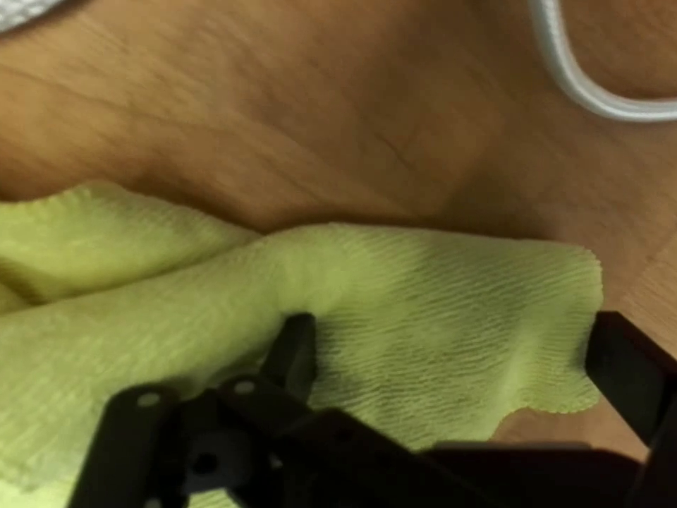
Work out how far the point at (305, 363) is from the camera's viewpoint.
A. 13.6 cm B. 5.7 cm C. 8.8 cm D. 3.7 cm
A
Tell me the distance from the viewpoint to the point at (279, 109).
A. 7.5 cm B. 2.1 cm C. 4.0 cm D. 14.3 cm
D
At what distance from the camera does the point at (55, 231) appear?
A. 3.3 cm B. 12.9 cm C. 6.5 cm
B
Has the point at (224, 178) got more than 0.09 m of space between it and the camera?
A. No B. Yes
B
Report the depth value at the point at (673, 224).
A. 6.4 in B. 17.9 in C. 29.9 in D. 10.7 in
A
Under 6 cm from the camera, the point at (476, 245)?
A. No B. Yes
A
